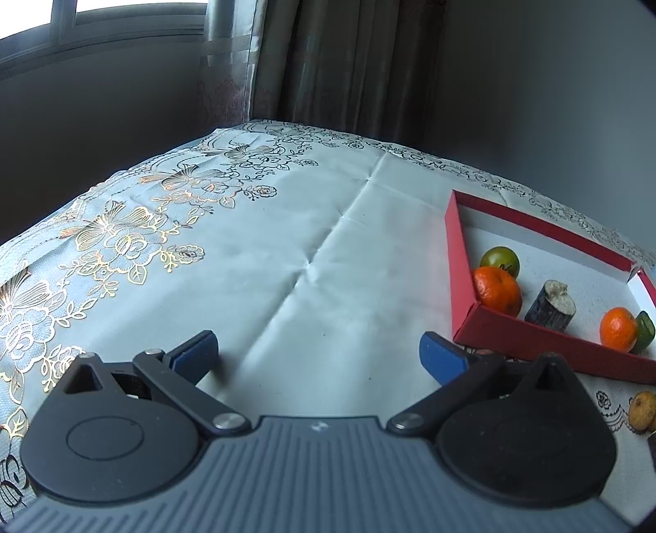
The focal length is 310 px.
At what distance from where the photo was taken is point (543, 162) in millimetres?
843

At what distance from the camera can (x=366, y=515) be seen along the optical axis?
0.117 ft

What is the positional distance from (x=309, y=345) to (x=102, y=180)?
2.258ft

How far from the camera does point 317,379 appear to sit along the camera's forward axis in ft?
0.476

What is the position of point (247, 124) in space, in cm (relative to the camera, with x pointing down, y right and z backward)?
(-26.8, -14.3, -55.4)

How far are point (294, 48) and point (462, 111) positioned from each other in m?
0.774

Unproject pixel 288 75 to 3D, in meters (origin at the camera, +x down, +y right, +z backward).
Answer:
(-0.415, -0.069, -0.598)

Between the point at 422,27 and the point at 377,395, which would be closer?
the point at 377,395

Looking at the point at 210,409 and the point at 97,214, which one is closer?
the point at 210,409

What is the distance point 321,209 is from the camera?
11.31 inches

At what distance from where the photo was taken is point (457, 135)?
1063 mm

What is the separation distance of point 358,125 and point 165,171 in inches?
26.51

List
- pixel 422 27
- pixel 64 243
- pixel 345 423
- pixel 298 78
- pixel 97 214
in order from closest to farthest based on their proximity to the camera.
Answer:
pixel 345 423, pixel 64 243, pixel 97 214, pixel 298 78, pixel 422 27

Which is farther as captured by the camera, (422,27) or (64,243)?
(422,27)

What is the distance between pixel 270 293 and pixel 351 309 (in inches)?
2.02

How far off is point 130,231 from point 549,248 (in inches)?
17.06

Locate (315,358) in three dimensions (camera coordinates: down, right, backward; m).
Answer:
(0.052, -0.002, -0.155)

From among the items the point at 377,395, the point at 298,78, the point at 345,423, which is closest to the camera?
the point at 345,423

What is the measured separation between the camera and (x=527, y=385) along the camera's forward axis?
0.066m

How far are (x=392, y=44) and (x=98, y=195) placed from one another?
864 millimetres

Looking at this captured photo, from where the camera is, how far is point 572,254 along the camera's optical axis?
0.276m

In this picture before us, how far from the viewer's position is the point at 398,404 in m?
0.136

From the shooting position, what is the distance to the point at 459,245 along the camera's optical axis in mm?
215
